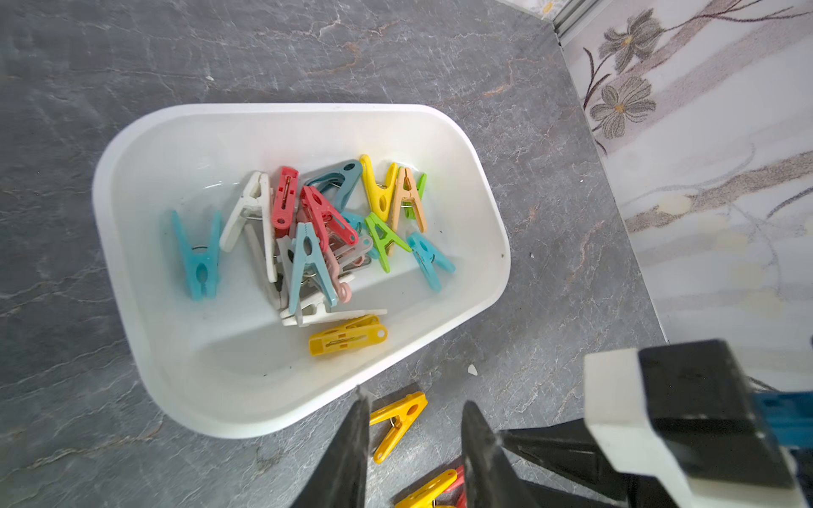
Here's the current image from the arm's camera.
Reading this image like a line of English text, which would you reach first, the blue clothespin at (199, 261) or the yellow clothespin at (407, 408)?
A. the yellow clothespin
B. the blue clothespin
B. the blue clothespin
Suppose the blue clothespin at (199, 261) gets nudged to the left in the picture; would it end up more centred?
A. no
B. yes
A. no
First claim: the blue clothespin at (199, 261) is nearer the camera than the teal clothespin at (430, 256). Second claim: the teal clothespin at (430, 256) is nearer the camera than the blue clothespin at (199, 261). Which is false, the second claim or the first claim?
A. the first claim
B. the second claim
B. the second claim
